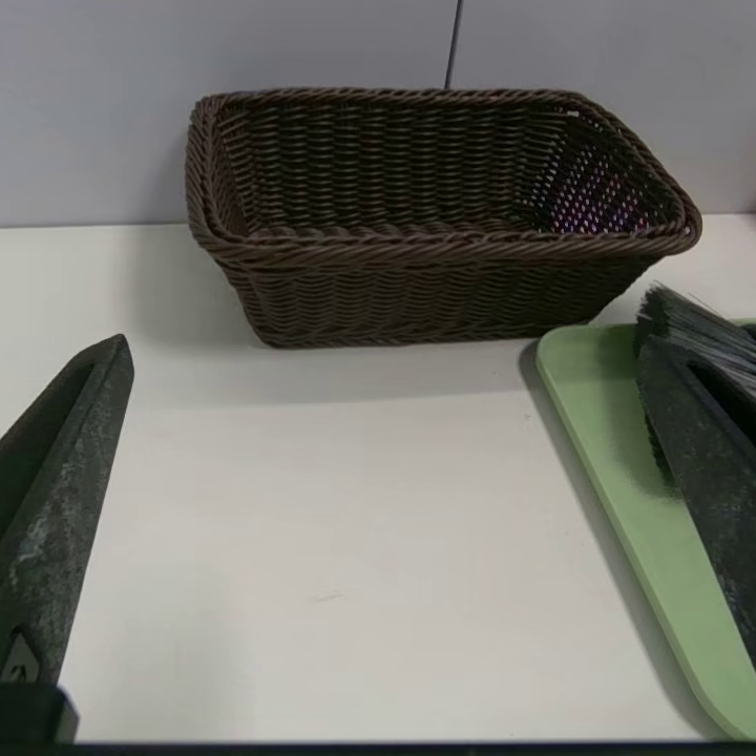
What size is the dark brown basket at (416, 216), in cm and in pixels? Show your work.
Real span ≈ 29.4 cm
Edge pixels: (189, 221), (694, 207)
Span in the image = √((694 - 189)² + (221 - 207)²) = 505 px
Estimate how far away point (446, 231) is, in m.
0.534
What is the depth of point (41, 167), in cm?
50.5
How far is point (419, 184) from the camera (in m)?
0.528
